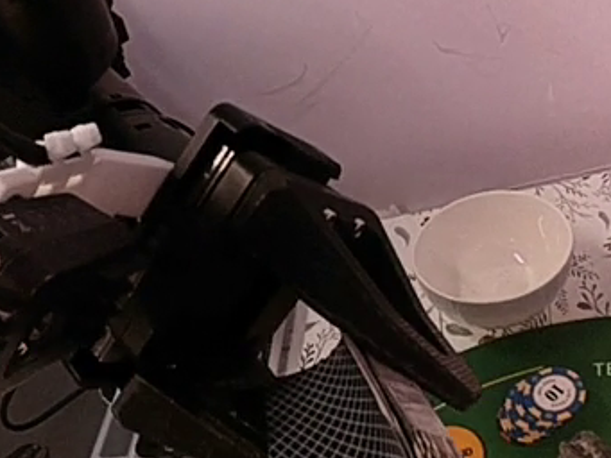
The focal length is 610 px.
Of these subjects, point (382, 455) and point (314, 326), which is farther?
point (314, 326)

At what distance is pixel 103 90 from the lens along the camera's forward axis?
21.3cm

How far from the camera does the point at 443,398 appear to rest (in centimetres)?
15.0

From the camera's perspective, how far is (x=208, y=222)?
161 mm

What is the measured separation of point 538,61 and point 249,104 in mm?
287

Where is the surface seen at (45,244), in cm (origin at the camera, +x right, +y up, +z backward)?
(-4.6, -0.3, -10.3)

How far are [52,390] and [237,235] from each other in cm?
47.5

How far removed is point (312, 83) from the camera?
0.58 m

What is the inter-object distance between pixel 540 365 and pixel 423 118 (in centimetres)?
28.1

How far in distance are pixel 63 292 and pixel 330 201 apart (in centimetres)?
8.6

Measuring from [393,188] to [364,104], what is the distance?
10.5 centimetres

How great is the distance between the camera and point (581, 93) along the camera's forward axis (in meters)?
0.55

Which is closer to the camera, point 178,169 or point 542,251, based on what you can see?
point 178,169

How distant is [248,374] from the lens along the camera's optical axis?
0.635 ft

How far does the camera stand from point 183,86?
0.60 m

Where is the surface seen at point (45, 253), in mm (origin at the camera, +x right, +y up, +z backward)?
(-46, -5, -101)

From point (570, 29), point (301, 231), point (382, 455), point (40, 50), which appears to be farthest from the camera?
point (570, 29)

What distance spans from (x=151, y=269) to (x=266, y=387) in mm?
55

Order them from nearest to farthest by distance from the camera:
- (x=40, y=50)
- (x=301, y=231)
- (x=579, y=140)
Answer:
(x=301, y=231), (x=40, y=50), (x=579, y=140)

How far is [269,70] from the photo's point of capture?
576 mm

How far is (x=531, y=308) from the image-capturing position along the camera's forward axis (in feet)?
1.29

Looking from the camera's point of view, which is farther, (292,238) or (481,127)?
(481,127)

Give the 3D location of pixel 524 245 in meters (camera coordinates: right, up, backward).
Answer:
(0.167, -0.015, -0.450)
